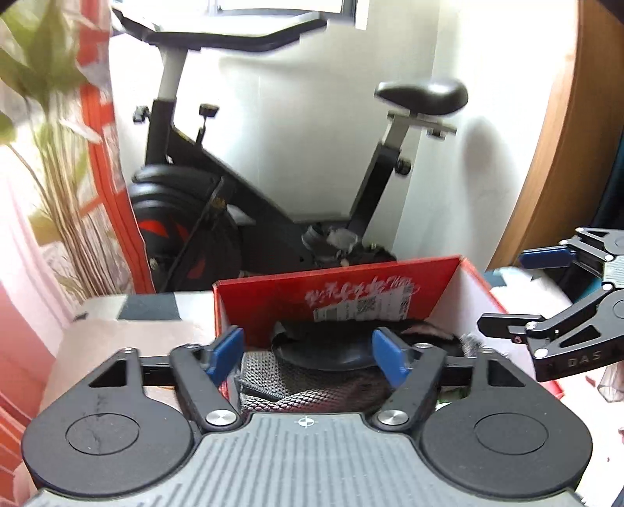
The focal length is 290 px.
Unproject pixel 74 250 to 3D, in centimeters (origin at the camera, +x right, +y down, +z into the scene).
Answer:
(-37.6, -1.7, 35.8)

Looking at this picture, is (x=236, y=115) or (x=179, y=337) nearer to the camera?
(x=179, y=337)

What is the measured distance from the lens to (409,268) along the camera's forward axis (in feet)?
1.058

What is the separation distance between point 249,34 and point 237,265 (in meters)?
0.646

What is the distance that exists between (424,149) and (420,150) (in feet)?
0.114

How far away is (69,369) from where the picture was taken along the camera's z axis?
0.275 meters

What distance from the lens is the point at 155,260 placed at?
772mm

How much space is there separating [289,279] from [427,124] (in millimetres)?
628

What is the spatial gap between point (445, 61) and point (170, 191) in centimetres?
93.1

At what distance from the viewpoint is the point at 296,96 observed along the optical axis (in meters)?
0.830

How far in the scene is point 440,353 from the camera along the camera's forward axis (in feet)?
0.284

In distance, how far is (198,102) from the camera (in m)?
0.791

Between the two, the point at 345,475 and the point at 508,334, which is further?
the point at 508,334

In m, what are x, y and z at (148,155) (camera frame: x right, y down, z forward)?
(-0.397, -0.266, 0.614)

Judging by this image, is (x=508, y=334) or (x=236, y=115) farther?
(x=236, y=115)

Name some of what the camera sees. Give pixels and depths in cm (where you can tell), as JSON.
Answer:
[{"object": "red cardboard box", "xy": [272, 300], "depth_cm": 29.3}, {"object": "potted plant", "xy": [58, 155]}, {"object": "black exercise bike", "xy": [242, 218], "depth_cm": 79.8}, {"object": "wooden panel", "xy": [557, 136]}]

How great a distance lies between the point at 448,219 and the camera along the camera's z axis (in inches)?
33.09

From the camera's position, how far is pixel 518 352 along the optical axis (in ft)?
0.800
